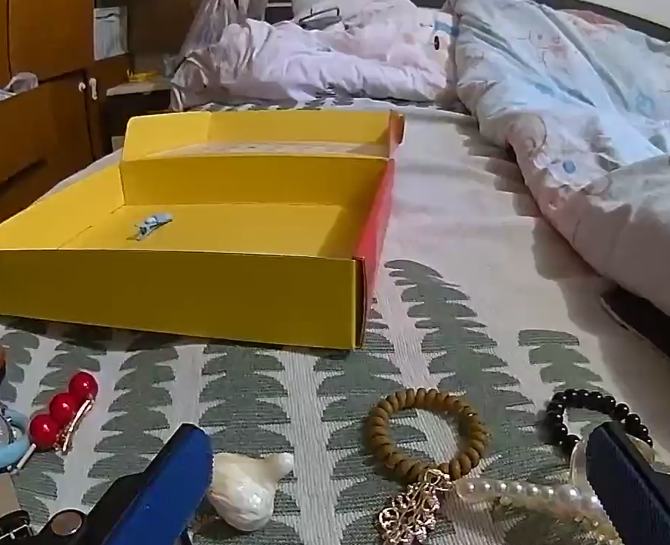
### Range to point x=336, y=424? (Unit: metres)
0.214 m.

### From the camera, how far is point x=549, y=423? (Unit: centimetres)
20.8 cm.

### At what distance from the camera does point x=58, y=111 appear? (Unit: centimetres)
Its depth is about 137.5 cm.

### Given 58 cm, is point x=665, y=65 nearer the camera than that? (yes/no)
no

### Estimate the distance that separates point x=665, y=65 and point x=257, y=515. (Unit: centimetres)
Roughly 151.6 cm in a straight line.

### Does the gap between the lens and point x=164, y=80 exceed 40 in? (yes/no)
yes

